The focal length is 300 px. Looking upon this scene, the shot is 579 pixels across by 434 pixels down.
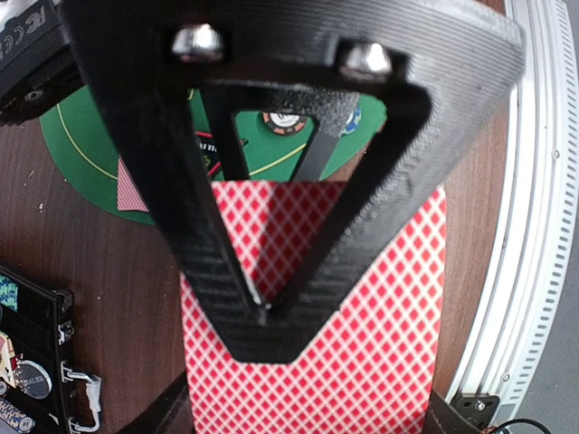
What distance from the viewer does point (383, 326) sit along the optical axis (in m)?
0.062

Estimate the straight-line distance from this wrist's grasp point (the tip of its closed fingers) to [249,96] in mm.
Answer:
107

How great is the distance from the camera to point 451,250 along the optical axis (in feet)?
0.914

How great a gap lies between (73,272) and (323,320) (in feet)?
1.162

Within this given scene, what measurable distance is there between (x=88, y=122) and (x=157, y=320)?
0.780 feet

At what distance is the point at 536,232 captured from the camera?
0.273 meters

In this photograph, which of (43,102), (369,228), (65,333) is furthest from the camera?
(65,333)

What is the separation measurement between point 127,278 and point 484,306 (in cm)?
38.6

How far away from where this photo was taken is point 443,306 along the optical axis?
281mm

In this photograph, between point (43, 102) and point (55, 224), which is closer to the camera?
point (43, 102)

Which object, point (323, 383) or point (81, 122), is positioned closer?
point (323, 383)

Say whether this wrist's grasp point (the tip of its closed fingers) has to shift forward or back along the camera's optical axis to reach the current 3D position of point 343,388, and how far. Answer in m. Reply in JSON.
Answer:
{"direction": "back", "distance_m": 0.029}

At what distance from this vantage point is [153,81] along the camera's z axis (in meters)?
0.033

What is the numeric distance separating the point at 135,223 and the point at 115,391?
0.714ft

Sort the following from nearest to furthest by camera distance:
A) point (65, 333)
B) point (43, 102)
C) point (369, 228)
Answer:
1. point (369, 228)
2. point (43, 102)
3. point (65, 333)

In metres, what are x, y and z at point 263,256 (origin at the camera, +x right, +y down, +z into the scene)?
(-0.007, 0.007, 0.066)

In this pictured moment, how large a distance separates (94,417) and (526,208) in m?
0.590

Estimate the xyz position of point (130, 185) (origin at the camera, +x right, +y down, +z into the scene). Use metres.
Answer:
(-0.171, -0.041, 0.279)

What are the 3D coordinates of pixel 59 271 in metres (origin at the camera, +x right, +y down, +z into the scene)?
(-0.290, 0.055, 0.290)

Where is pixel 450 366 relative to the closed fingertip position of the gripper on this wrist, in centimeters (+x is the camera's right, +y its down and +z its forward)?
(16.9, 10.3, 19.0)

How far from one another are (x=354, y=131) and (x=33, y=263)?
1.380 feet

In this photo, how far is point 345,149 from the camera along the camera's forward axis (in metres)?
0.275

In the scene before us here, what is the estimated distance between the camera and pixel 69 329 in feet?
0.905

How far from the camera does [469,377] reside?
283mm

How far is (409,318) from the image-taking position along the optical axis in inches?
2.42

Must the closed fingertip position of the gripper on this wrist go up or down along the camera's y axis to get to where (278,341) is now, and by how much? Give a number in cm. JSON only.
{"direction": "up", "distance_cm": 2.8}

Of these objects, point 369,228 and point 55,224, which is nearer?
point 369,228
